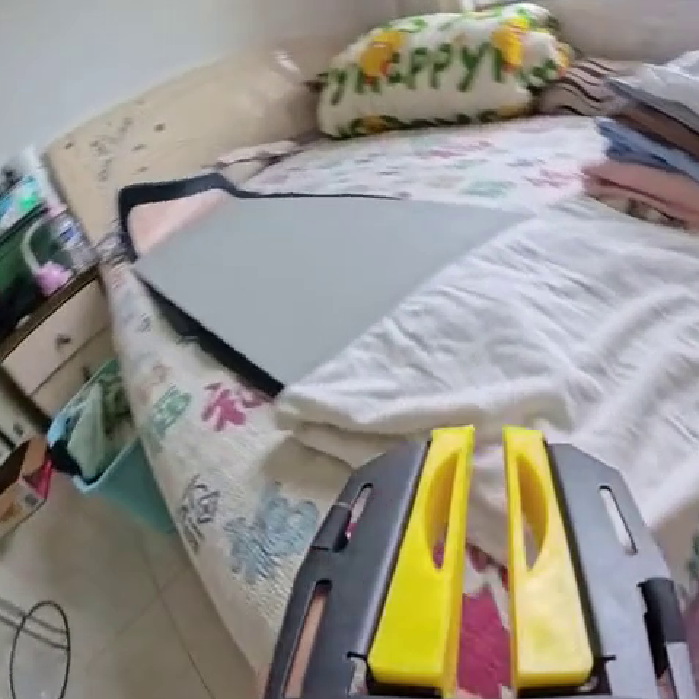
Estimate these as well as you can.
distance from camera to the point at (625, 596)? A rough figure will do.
5 cm
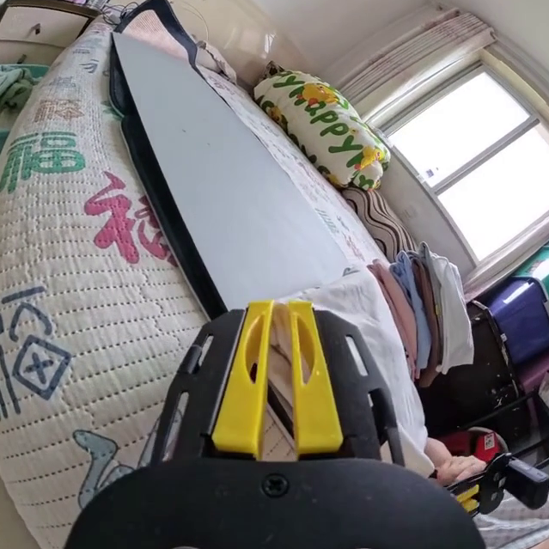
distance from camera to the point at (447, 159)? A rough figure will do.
172 cm
